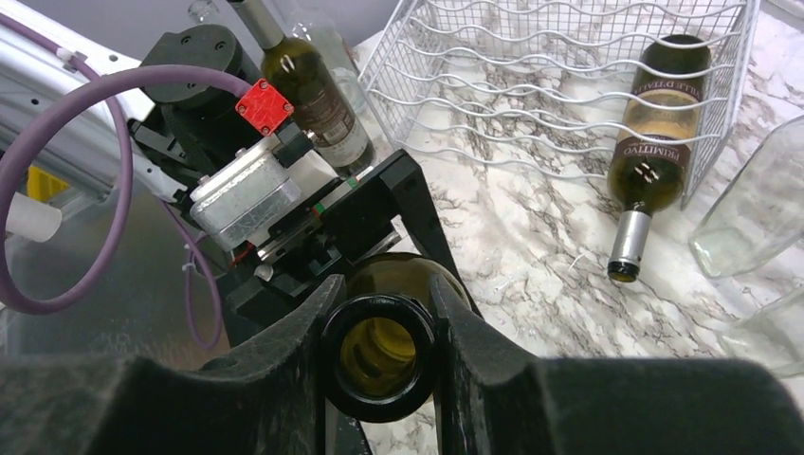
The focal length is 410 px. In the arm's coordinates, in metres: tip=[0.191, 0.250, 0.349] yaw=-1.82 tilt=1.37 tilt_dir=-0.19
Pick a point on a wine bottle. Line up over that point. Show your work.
Wine bottle: at (377, 350)
Going straight down, the gripper lands at: (489, 391)
Offset right in the image ≈ 0.001 m
Offset up in the image ≈ -0.028 m (measured in the arm's xy plane; from this camera angle, the point appears above the landing spot)
Image right, in the arm's axes = (cos(yaw), sin(yaw)) = (cos(-1.82), sin(-1.82)) = (-0.247, -0.969)
Image up, in the arm's axes = (-sin(yaw), cos(yaw)) = (0.969, -0.247)
Move = offset right × image right + offset up × image up = 0.001 × (-0.247, -0.969) + (-0.028) × (0.969, -0.247) = (-0.027, 0.006) m
New position = tip + move = (0.191, 0.250) + (-0.027, 0.006) = (0.164, 0.256) m
Length of the move = √((-0.027)² + 0.006²) = 0.028 m
Lined up already (within 0.02 m)? 0.028 ≥ 0.02, so no
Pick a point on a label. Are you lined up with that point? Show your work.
Label: at (322, 116)
Going straight down, the gripper lands at: (489, 391)
Offset right in the image ≈ -0.152 m
Offset up in the image ≈ 0.300 m
Image right, in the arm's axes = (cos(yaw), sin(yaw)) = (cos(-1.82), sin(-1.82)) = (-0.247, -0.969)
Image up, in the arm's axes = (-sin(yaw), cos(yaw)) = (0.969, -0.247)
Move = offset right × image right + offset up × image up = -0.152 × (-0.247, -0.969) + 0.300 × (0.969, -0.247) = (0.328, 0.073) m
New position = tip + move = (0.191, 0.250) + (0.328, 0.073) = (0.519, 0.323) m
Length of the move = √(0.328² + 0.073²) = 0.336 m
Lined up (within 0.02 m)? 0.336 ≥ 0.02, so no
